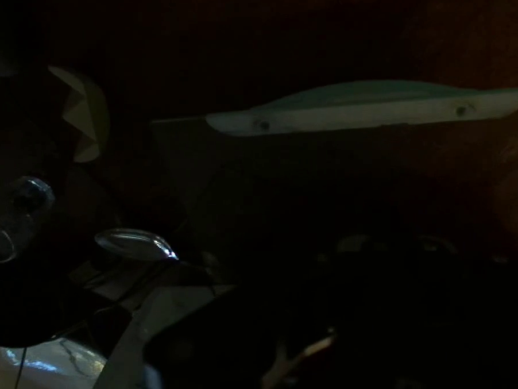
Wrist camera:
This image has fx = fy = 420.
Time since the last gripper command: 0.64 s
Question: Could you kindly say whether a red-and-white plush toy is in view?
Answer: No, there is no red-and-white plush toy in view.

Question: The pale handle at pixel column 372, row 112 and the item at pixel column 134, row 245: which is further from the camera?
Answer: Checking the pale handle at pixel column 372, row 112 against the item at pixel column 134, row 245, the farther from the camera turns out to be the item at pixel column 134, row 245.

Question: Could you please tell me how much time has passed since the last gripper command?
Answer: It has been 0.64 s since the last gripper command.

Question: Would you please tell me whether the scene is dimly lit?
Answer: Yes, the scene is very dimly lit.

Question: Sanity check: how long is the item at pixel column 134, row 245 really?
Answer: The longest measurement of the item at pixel column 134, row 245 is around 2.6 inches.

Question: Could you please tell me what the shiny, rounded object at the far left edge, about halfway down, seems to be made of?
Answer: Glass or clear plastic

